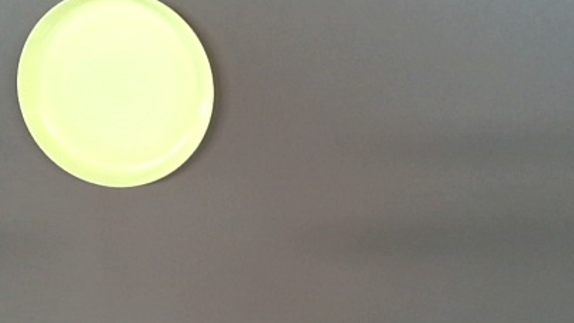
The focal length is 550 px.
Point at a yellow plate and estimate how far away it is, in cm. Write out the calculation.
Location: (114, 68)
Endpoints: (17, 87), (213, 87)
Apparent size = 213 - 17 = 196 px
Actual size ≈ 18.5 cm
Distance = focal length × actual size / apparent size = 550 × 18.5 / 196 = 51.9 cm
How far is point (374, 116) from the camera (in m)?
0.528
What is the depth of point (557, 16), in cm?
49.2
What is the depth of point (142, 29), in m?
0.507
